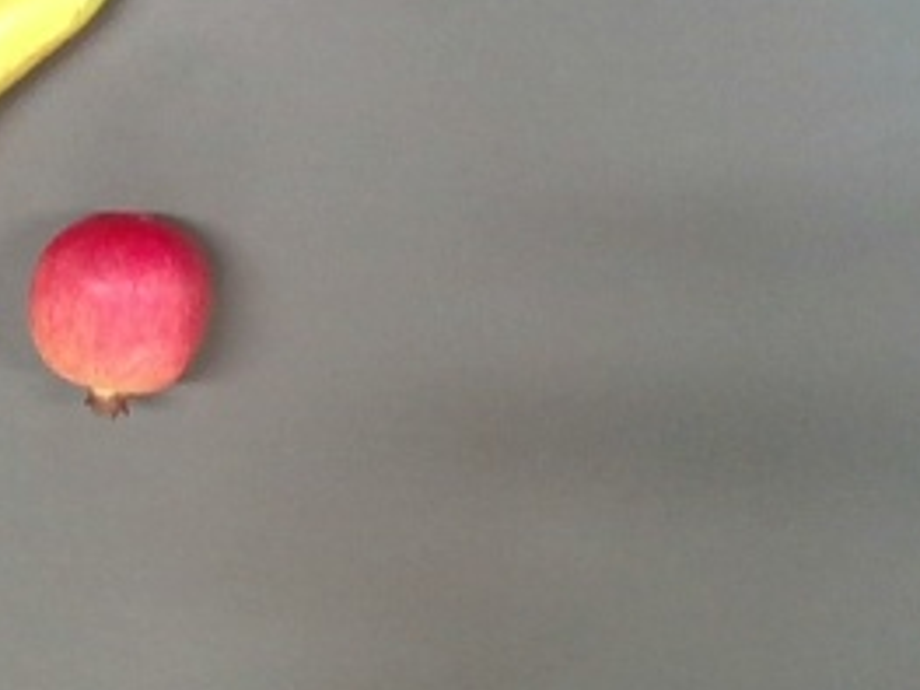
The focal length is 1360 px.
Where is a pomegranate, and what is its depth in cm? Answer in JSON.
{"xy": [120, 285], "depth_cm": 55.2}
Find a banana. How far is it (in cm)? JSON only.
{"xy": [50, 1], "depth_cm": 56.8}
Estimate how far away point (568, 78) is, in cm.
59.9
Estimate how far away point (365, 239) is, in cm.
61.4
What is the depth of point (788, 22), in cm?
59.1
